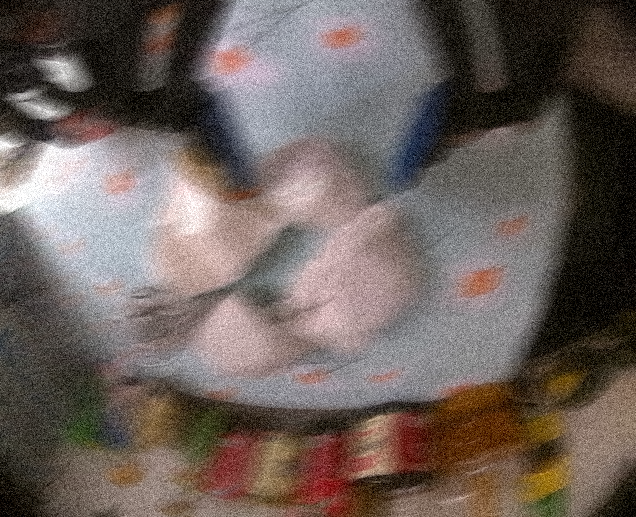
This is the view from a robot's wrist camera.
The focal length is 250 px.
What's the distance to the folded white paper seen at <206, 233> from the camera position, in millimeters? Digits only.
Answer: 119
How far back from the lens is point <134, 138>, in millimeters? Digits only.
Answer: 152
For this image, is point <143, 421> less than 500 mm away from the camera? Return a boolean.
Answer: true
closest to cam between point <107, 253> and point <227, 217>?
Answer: point <227, 217>
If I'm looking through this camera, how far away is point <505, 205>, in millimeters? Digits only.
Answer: 140
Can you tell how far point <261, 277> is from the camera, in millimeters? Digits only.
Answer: 194
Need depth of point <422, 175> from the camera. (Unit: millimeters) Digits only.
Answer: 143
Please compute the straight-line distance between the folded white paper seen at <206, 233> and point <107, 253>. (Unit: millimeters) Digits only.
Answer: 208
